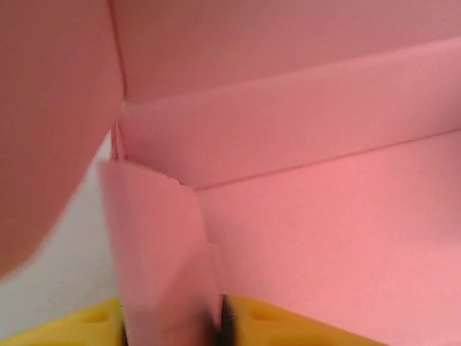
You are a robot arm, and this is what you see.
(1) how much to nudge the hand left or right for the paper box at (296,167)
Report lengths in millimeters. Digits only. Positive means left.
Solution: -38
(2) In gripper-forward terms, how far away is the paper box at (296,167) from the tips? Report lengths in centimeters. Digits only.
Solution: 4.4
